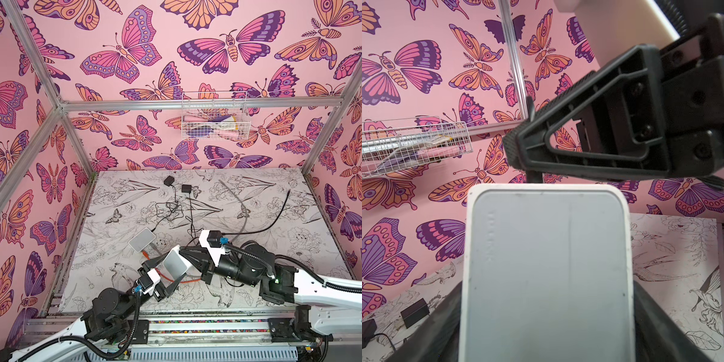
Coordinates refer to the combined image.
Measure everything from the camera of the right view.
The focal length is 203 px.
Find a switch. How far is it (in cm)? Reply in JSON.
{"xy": [548, 269], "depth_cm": 7.2}
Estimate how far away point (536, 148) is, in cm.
9.2
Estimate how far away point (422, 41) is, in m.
0.69
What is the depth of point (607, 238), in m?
0.07
